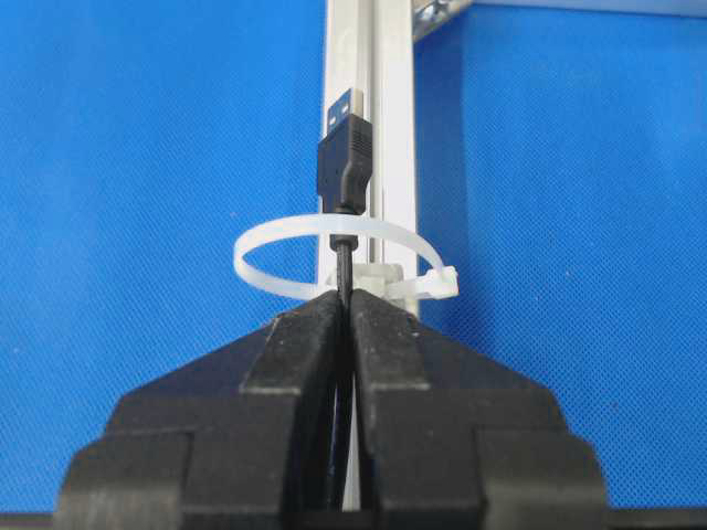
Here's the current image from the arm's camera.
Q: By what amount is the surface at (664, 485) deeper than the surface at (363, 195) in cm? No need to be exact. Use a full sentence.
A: Depth-wise, the surface at (664, 485) exceeds the surface at (363, 195) by 6 centimeters.
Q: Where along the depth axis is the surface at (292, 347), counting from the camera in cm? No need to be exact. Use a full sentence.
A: The distance from the camera to the surface at (292, 347) comes out to 12 centimeters.
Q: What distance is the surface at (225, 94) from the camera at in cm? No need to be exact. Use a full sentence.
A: From where the picture was taken, the surface at (225, 94) is about 26 centimeters away.
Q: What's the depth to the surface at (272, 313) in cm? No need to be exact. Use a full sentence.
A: Judging by eye, the surface at (272, 313) is 22 centimeters from the camera.
